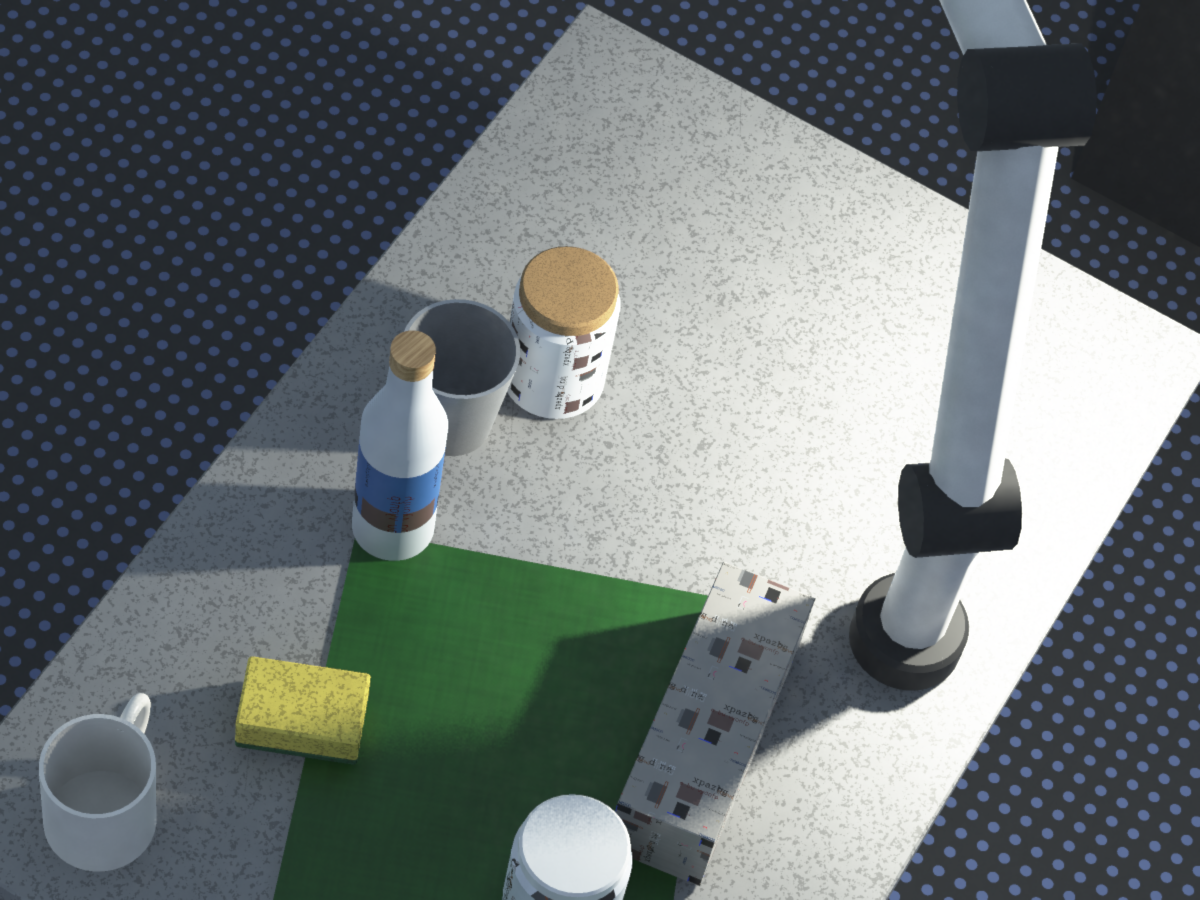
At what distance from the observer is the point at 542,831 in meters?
2.091

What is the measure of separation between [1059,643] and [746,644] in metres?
1.043

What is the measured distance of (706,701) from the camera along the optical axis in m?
2.181

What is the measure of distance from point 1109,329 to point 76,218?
1275 millimetres

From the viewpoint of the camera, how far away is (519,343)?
231.6 cm

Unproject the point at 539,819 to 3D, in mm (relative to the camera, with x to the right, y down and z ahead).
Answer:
(-40, 243, 2095)

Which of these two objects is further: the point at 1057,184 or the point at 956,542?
the point at 1057,184

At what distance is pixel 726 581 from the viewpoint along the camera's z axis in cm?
223.3

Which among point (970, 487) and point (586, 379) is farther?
point (586, 379)

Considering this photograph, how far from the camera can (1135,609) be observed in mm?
3217

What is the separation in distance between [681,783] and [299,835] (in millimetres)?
265

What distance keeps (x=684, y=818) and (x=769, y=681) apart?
0.123m

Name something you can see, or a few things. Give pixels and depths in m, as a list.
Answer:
- bottle (400, 455): 2.176 m
- mug (100, 788): 2.173 m

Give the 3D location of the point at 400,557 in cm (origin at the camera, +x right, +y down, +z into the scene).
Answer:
(-14.4, 7.8, 229.3)

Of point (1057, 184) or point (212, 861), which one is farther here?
point (1057, 184)

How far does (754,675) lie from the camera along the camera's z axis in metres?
2.196

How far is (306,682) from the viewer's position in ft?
7.210

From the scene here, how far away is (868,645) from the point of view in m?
2.268
